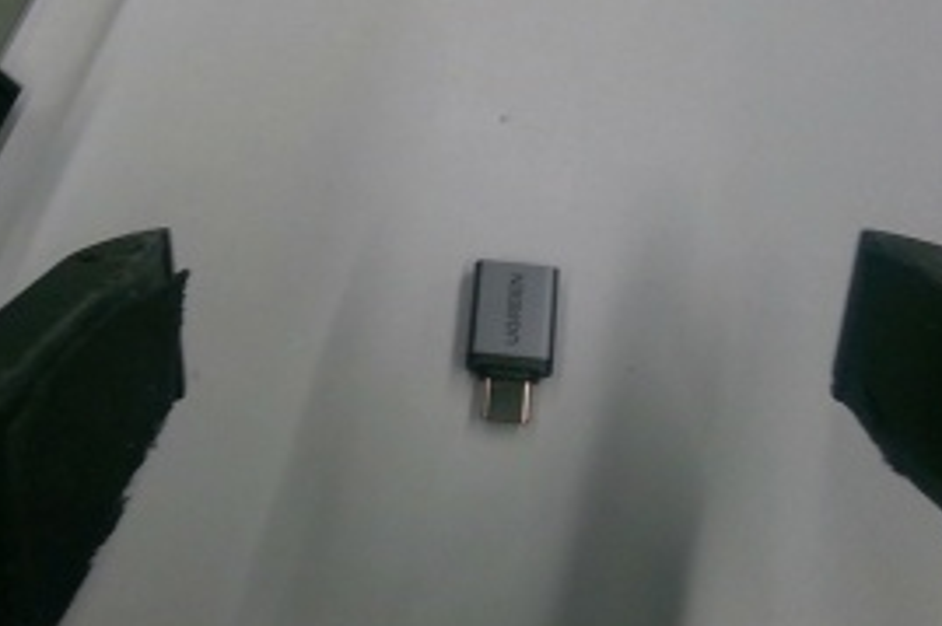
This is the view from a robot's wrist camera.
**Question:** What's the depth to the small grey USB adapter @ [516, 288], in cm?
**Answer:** 12.9 cm or so.

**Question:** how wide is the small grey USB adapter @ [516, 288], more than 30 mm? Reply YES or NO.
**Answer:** NO.

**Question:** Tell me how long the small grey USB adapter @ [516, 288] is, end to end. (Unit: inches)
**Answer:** Probably 1.0 in.

